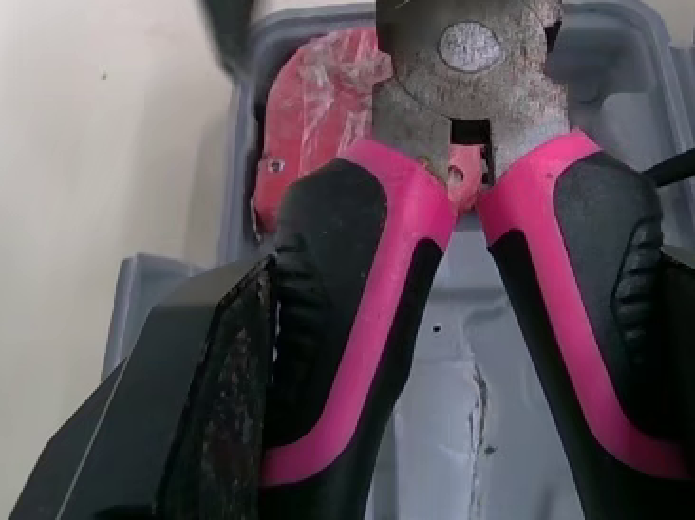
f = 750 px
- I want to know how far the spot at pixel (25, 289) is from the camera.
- approx. 0.199 m
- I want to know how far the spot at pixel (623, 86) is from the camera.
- approx. 0.190 m
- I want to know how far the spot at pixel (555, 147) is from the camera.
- approx. 0.089 m
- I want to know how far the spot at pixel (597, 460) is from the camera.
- approx. 0.076 m
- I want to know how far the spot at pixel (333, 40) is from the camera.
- approx. 0.201 m
